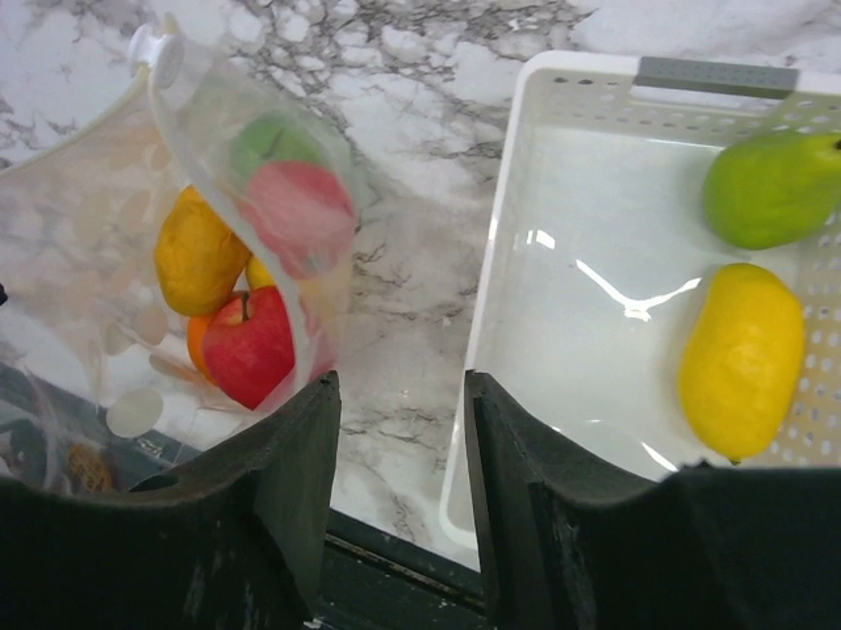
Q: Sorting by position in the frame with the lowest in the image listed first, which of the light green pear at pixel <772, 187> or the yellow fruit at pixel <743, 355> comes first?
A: the yellow fruit
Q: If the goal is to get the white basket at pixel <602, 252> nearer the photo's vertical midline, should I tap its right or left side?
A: right
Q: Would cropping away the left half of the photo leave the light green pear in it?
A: yes
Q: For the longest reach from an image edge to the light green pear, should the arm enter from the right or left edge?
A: left
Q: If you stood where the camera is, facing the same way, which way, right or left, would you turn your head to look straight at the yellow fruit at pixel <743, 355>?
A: right
